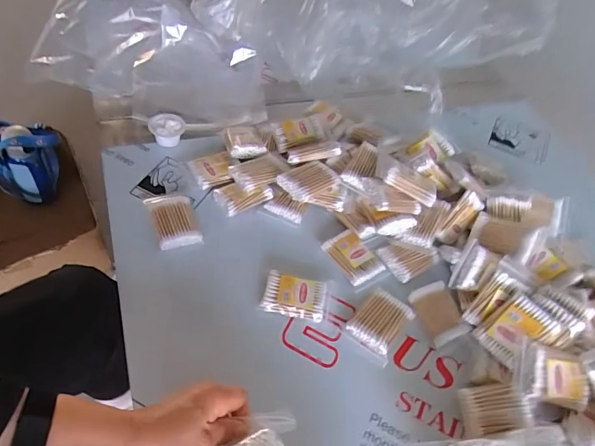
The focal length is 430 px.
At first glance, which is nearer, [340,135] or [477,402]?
[477,402]

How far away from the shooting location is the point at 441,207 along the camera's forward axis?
599mm

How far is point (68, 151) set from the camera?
106.2 cm

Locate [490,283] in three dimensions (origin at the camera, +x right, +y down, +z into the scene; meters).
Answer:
(0.229, 0.075, 0.528)

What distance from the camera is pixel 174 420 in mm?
334

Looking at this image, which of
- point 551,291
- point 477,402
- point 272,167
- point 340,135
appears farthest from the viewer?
point 340,135

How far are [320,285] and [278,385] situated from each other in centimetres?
13.1

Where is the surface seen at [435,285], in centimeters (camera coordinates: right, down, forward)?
(17.5, 8.2, 55.9)

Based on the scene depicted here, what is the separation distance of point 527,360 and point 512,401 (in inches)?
1.88

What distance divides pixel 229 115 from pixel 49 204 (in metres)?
0.642

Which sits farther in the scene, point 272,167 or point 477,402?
point 272,167

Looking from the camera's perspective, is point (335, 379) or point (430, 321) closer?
point (335, 379)

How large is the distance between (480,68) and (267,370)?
0.722m

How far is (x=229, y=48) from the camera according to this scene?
793mm

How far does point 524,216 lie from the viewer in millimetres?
612

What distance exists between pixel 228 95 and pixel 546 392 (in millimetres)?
622

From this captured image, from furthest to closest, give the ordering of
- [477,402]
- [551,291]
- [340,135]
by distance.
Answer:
[340,135] > [551,291] > [477,402]

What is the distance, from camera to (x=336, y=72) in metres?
0.773

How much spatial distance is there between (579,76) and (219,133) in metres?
0.873

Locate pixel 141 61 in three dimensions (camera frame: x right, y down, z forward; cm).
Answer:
(-27.7, -28.3, 75.1)

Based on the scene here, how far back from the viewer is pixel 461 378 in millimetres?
505

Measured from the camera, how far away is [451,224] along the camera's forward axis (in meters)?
0.595

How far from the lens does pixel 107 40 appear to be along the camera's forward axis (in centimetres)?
80.8
